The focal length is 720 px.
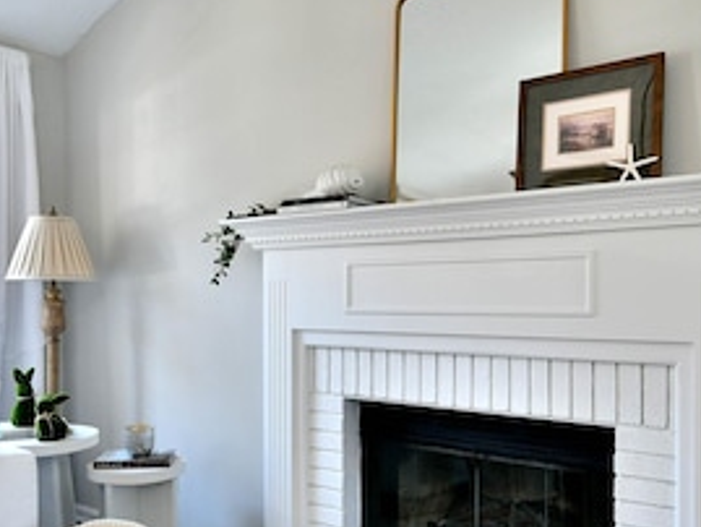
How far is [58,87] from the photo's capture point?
12.7 feet

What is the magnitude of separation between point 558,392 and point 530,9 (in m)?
1.18

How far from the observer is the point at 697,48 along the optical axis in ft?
6.69

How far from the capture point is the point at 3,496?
2096 mm

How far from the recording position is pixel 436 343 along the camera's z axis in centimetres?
231

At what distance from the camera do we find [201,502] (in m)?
3.16

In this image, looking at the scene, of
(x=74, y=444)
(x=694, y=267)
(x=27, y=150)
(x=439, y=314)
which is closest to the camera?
(x=694, y=267)

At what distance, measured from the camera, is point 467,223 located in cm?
217

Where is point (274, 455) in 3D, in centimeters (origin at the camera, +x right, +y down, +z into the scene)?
(-29, 72, 266)

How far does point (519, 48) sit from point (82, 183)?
2.44 metres

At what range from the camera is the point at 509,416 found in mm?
2244

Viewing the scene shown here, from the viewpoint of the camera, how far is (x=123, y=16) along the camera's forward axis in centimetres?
357

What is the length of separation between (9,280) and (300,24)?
5.87ft

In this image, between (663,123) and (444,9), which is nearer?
(663,123)

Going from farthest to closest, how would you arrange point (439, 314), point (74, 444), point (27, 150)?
point (27, 150), point (74, 444), point (439, 314)

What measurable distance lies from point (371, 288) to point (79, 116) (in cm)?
221

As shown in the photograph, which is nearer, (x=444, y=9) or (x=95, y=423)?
(x=444, y=9)

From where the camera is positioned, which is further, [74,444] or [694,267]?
[74,444]

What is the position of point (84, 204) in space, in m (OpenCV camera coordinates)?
(-1.40, -0.30, 3.74)

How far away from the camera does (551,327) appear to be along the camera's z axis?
2065 mm

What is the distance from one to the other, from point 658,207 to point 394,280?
2.75ft

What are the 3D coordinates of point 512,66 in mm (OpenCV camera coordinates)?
(503, -613, 2313)

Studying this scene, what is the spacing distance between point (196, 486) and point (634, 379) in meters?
2.01
